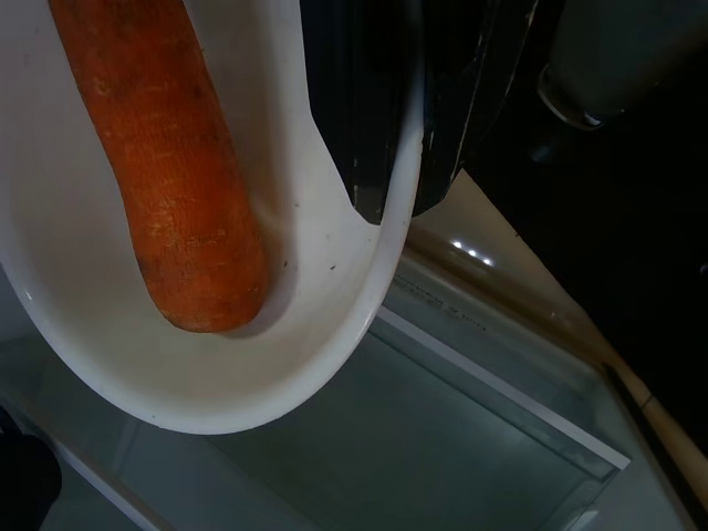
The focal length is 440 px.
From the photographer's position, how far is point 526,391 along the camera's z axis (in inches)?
16.22

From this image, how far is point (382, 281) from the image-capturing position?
80mm

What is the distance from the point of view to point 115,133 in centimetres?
12.0

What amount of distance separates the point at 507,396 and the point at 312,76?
390 mm

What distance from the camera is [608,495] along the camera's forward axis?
362 mm

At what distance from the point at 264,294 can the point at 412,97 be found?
0.090 meters

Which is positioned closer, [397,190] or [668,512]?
[397,190]

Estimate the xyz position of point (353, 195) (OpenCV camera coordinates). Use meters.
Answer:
(0.000, -0.014, 0.080)

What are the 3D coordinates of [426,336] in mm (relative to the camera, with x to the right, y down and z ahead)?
(68, 61, 417)

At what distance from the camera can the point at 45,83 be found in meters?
0.145

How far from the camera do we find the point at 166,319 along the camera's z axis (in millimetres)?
134

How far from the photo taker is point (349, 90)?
0.064m

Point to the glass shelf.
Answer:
(465,444)

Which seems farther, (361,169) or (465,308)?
(465,308)

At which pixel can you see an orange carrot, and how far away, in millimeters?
(167, 166), 120 millimeters

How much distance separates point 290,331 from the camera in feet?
0.439

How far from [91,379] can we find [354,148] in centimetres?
10.2

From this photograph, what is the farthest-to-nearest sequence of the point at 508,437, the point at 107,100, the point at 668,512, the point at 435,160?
the point at 508,437 → the point at 668,512 → the point at 107,100 → the point at 435,160

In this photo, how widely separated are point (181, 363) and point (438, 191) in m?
0.097
